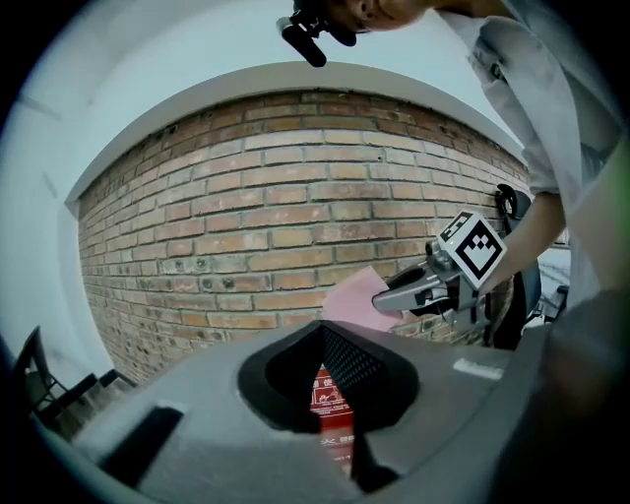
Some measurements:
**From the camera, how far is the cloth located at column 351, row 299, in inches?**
8.9 in

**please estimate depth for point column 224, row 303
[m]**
0.393 m

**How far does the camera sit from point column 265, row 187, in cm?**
38.5 cm

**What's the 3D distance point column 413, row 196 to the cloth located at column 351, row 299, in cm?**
39.9 cm

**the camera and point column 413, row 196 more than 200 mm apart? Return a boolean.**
True

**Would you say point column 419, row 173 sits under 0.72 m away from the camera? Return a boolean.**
True

